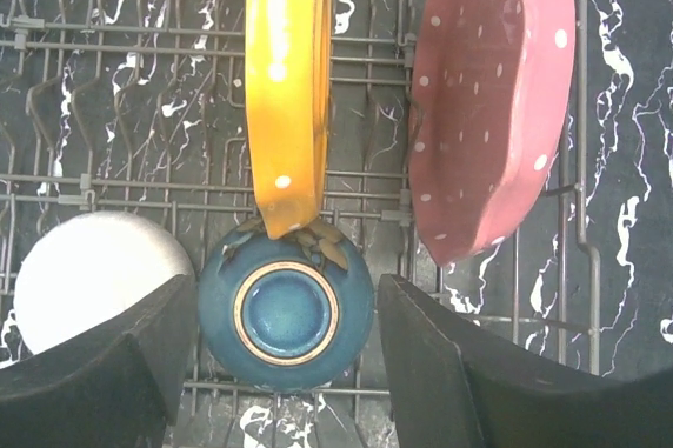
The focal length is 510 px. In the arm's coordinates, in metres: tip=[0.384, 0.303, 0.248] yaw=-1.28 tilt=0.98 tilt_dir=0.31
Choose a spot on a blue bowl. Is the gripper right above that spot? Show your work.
Blue bowl: pixel (286, 307)
Where the gripper would land: (294, 279)
Error right in the image: about -0.004 m
Error up in the image: about -0.017 m
Image right, in the arm's axes = (cos(yaw), sin(yaw)) = (cos(-1.28), sin(-1.28)) = (0.287, -0.958)
Image up, in the arm's axes = (-sin(yaw), cos(yaw)) = (0.958, 0.287)
Move = error right * image right + error up * image up = -0.004 * (0.287, -0.958) + (-0.017) * (0.958, 0.287) = (-0.017, -0.001) m
Goal = tip + move = (0.384, 0.303) + (-0.017, -0.001) = (0.367, 0.302) m
Length of the move = sqrt((-0.017)^2 + (-0.001)^2) = 0.017 m
Lined up (within 0.02 m)? 0.017 < 0.02, so yes
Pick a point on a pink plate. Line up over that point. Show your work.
Pink plate: pixel (473, 87)
Where the gripper would land: (294, 279)
Error right in the image: about 0.101 m
Error up in the image: about 0.105 m
Image right, in the arm's axes = (cos(yaw), sin(yaw)) = (cos(-1.28), sin(-1.28)) = (0.287, -0.958)
Image up, in the arm's axes = (-sin(yaw), cos(yaw)) = (0.958, 0.287)
Move = error right * image right + error up * image up = 0.101 * (0.287, -0.958) + 0.105 * (0.958, 0.287) = (0.130, -0.067) m
Goal = tip + move = (0.384, 0.303) + (0.130, -0.067) = (0.514, 0.236) m
Length of the move = sqrt(0.130^2 + (-0.067)^2) = 0.146 m
Lined up already (within 0.02 m)? 0.146 >= 0.02, so no
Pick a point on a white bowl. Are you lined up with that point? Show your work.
White bowl: pixel (102, 260)
Where the gripper would land: (294, 279)
Error right in the image: about -0.114 m
Error up in the image: about 0.011 m
Image right, in the arm's axes = (cos(yaw), sin(yaw)) = (cos(-1.28), sin(-1.28)) = (0.287, -0.958)
Image up, in the arm's axes = (-sin(yaw), cos(yaw)) = (0.958, 0.287)
Move = error right * image right + error up * image up = -0.114 * (0.287, -0.958) + 0.011 * (0.958, 0.287) = (-0.022, 0.112) m
Goal = tip + move = (0.384, 0.303) + (-0.022, 0.112) = (0.362, 0.415) m
Length of the move = sqrt((-0.022)^2 + 0.112^2) = 0.114 m
Lined up (within 0.02 m)? 0.114 >= 0.02, so no
